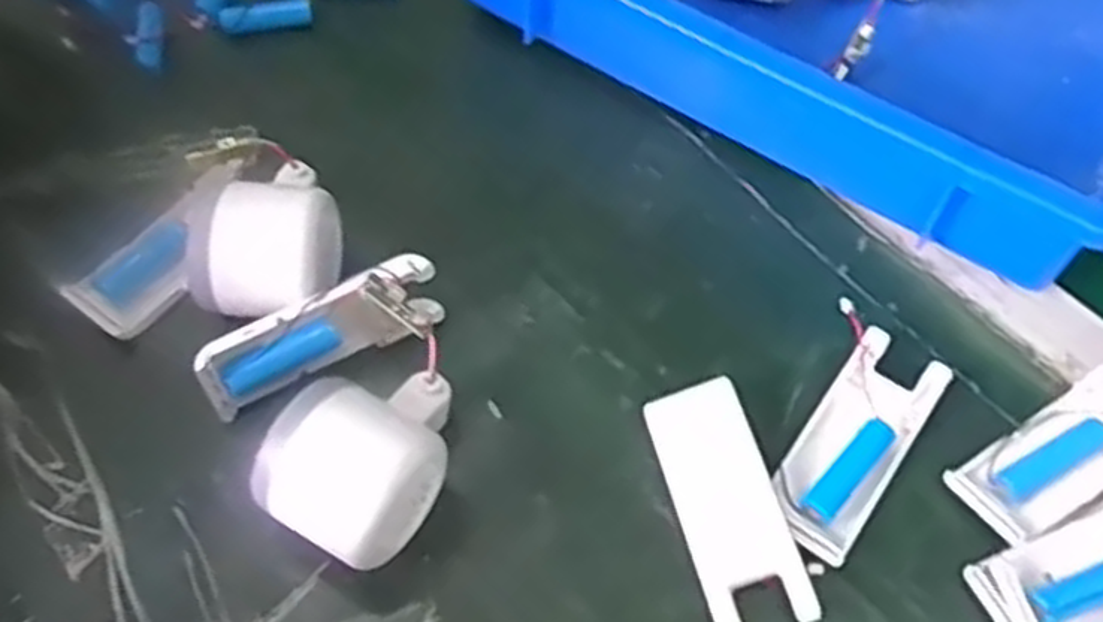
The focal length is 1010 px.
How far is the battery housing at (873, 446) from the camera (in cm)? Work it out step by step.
Edge pixels: (935, 360), (818, 558)
Actual size ≈ 9.6 cm
Size in the image = sqrt((935 - 818)^2 + (558 - 360)^2) = 230 px
Distance from the camera = focal length * actual size / size in the image = 1010 * 9.6 / 230 = 42.2 cm
